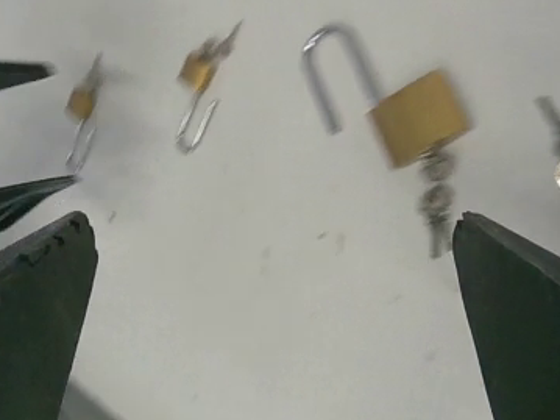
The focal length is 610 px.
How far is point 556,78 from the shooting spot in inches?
14.21

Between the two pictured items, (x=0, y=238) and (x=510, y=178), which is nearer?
(x=510, y=178)

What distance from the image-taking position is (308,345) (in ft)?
1.507

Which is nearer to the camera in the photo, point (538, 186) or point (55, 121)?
point (538, 186)

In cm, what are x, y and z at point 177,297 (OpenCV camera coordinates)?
(-8.9, 7.5, 53.7)

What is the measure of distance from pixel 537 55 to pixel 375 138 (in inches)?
4.72

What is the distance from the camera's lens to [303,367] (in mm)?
461

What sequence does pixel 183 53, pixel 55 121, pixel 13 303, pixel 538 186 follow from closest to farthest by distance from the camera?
pixel 13 303, pixel 538 186, pixel 183 53, pixel 55 121

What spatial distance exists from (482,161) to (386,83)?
0.090 metres

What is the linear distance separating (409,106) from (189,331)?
0.268 m

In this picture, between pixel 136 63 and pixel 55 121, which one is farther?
pixel 55 121

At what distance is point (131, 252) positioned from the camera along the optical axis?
572 millimetres

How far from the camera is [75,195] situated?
24.64 inches

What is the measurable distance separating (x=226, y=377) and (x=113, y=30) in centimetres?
35.4

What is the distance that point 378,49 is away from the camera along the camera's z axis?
43.0 cm

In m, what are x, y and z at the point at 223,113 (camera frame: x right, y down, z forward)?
(-0.048, -0.083, 0.512)

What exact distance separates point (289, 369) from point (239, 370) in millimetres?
49

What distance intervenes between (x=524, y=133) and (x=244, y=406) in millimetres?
295

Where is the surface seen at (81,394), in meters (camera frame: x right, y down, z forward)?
(-0.194, 0.179, 0.611)

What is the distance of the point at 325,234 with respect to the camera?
1.483ft

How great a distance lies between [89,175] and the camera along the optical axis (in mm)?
614

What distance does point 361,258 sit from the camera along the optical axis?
0.435 m

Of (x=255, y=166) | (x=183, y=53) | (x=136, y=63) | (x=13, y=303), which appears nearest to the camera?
(x=13, y=303)
